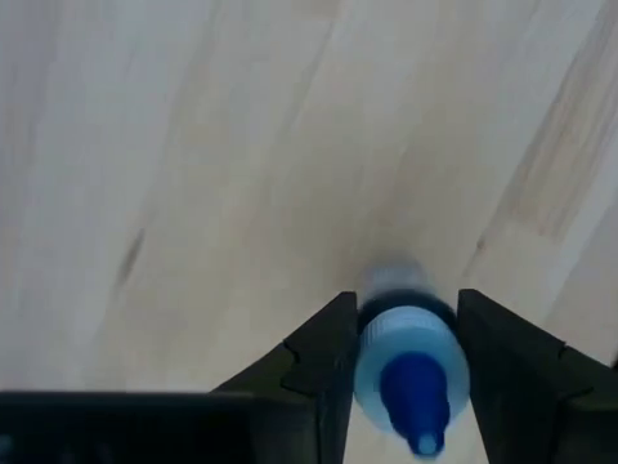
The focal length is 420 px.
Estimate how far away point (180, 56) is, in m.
0.160
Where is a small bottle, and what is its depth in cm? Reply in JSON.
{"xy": [411, 387], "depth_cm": 8.0}
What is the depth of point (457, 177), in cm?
17.9
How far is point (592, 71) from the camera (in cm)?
17.2
